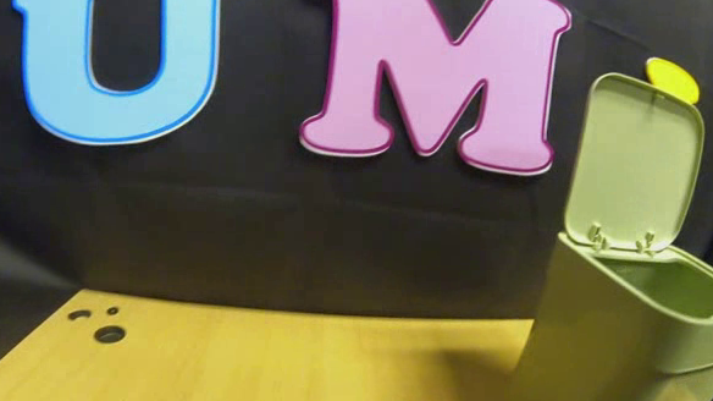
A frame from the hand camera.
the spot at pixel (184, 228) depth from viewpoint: 20.1 inches
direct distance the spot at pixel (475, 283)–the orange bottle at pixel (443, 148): no orange bottle visible
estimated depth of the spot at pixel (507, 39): 18.6 inches
